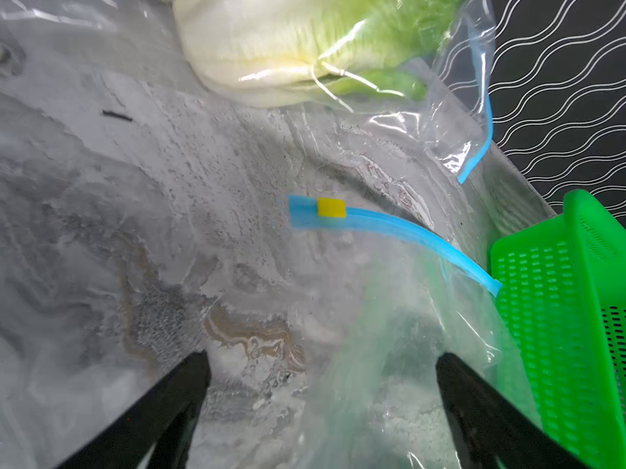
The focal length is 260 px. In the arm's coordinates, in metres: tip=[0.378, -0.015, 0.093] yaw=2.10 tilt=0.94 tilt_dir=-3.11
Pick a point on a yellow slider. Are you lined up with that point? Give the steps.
Yellow slider: at (330, 207)
Where the gripper would land if it went straight down: (250, 347)
Offset right in the image ~ 0.058 m
Offset up in the image ~ 0.097 m
Image right, in the arm's axes = (cos(yaw), sin(yaw)) = (cos(2.10), sin(2.10)) = (-0.505, 0.863)
Image up, in the arm's axes = (-sin(yaw), cos(yaw)) = (-0.863, -0.505)
Move = offset right * image right + offset up * image up = 0.058 * (-0.505, 0.863) + 0.097 * (-0.863, -0.505) = (-0.113, 0.001) m
Goal = tip + move = (0.378, -0.015) + (-0.113, 0.001) = (0.265, -0.014) m
Length of the move = sqrt((-0.113)**2 + 0.001**2) = 0.113 m
Lined up (within 0.02 m)? 0.113 >= 0.02, so no
